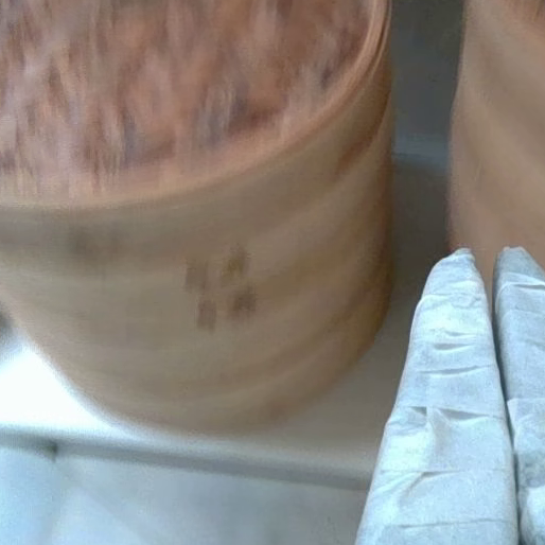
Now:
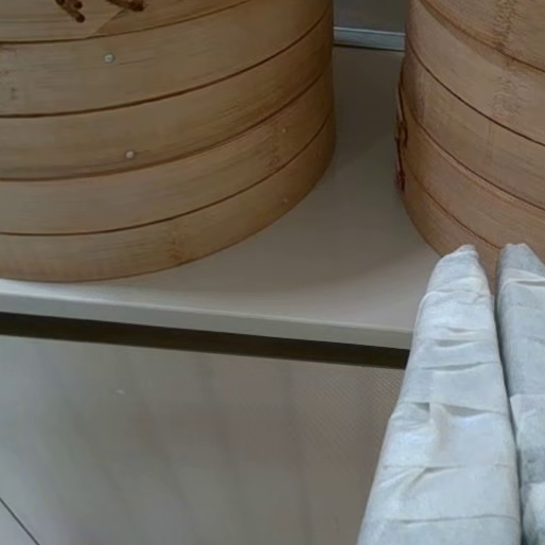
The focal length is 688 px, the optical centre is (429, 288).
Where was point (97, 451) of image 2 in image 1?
[212, 521]
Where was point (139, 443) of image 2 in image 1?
[244, 521]
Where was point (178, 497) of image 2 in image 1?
[271, 544]
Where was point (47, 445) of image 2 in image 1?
[175, 516]
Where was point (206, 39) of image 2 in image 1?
[298, 307]
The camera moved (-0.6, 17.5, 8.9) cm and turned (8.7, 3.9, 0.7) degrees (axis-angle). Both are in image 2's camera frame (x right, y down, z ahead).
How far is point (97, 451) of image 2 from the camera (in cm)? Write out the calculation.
In image 1: (212, 521)
Lens distortion: small
Without the rotation = (212, 521) rotated by (-8.7, -3.9, -0.7) degrees = (146, 656)
Parallax in y = 656 - 451 = 205 px
Pixels from centre = 656 - 288 = 368 px
Depth = (focal length * move down - pixels from centre * move ahead) / parallax = (688 * 17.5 - 368 * 8.9) / 205 = (12040 - 3275.2) / 205 = 8764.8 / 205 = 42.8 cm
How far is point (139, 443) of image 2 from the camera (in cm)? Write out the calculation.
In image 1: (244, 521)
Lens distortion: small
Without the rotation = (244, 521) rotated by (-8.7, -3.9, -0.7) degrees = (182, 654)
Parallax in y = 654 - 443 = 211 px
Pixels from centre = 654 - 288 = 366 px
Depth = (focal length * move down - pixels from centre * move ahead) / parallax = (688 * 17.5 - 366 * 8.9) / 211 = (12040 - 3257.4) / 211 = 8782.6 / 211 = 41.6 cm
